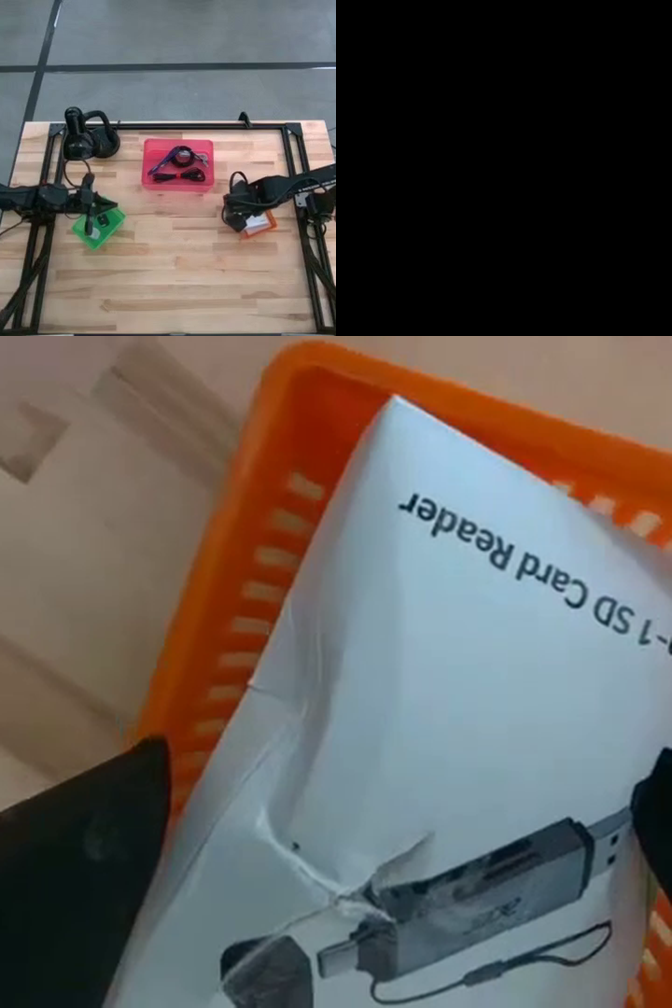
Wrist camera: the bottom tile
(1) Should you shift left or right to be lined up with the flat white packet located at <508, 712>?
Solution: Right
